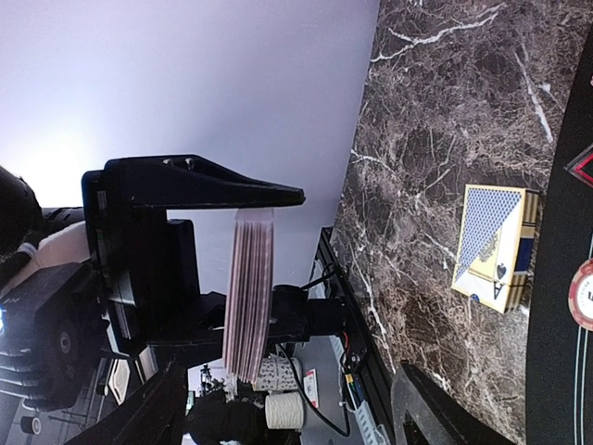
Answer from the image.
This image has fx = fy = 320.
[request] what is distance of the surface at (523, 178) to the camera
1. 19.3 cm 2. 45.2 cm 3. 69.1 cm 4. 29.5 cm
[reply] 1.
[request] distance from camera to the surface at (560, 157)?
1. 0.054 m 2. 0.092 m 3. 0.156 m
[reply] 3.
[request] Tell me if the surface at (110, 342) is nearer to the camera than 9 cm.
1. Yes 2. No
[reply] 2.
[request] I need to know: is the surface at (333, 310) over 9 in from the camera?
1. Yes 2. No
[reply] 1.
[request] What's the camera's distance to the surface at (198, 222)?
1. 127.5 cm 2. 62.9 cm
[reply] 2.
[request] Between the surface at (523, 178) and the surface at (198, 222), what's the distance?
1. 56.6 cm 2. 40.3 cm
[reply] 1.
